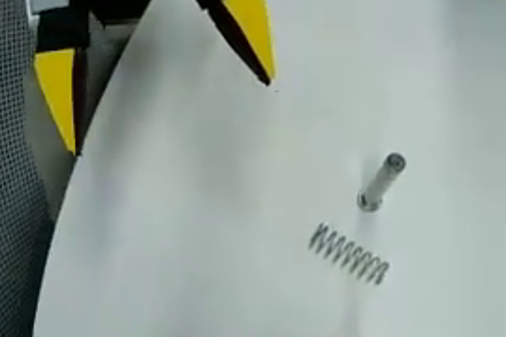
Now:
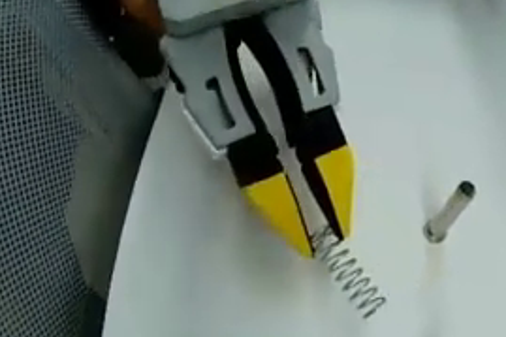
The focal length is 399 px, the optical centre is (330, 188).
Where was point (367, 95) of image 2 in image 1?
[328, 54]
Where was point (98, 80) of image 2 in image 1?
hidden
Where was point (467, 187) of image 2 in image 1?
[395, 159]
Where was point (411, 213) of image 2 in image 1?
[350, 179]
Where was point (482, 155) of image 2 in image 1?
[439, 127]
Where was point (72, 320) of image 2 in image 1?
[21, 257]
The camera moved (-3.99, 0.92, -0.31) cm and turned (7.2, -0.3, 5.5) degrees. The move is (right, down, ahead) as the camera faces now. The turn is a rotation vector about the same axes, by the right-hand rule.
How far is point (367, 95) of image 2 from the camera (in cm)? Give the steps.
In image 1: (328, 54)
Lens distortion: too large to triangulate
Depth ~ 32.8 cm
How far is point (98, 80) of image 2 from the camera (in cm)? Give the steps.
In image 1: hidden, so can't triangulate
Depth ~ 24.3 cm
